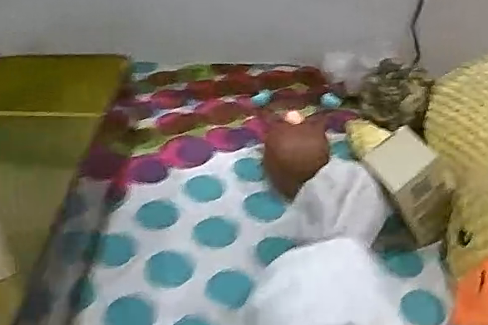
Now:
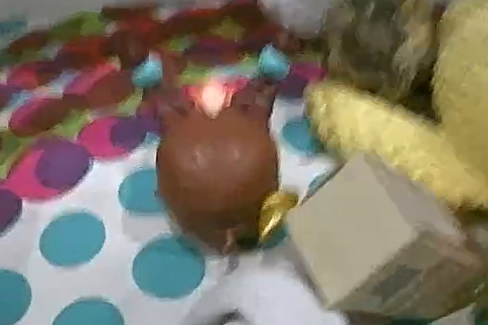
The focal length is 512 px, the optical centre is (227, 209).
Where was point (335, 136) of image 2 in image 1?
[362, 149]
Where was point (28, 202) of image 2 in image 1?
[173, 168]
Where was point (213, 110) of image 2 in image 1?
[296, 122]
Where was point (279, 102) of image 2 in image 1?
[331, 131]
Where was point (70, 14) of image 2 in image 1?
[189, 65]
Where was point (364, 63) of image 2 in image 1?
[382, 109]
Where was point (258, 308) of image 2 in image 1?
[322, 197]
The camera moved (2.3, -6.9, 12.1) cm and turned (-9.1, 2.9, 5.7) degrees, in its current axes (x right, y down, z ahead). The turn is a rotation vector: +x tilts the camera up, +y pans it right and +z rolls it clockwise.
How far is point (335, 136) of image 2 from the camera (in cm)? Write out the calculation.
Same point in image 1: (362, 149)
Lens distortion: small
Without the rotation = (362, 149) rotated by (9.1, -2.9, -5.7) degrees = (328, 53)
Disparity in y = 53 - 136 = -83 px
Pixels from centre = 53 - 209 = -156 px
Depth = (focal length × move down - pixels from centre × move ahead) / disparity = (512 × (-6.9) - (-156) × 12.1) / (-83) = (-3532.8 - (-1887.6)) / (-83) = -1645.2 / (-83) = 19.8 cm
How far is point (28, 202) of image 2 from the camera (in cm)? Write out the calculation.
Same point in image 1: (173, 168)
Lens distortion: too large to triangulate
Estimated depth ≈ 18.7 cm
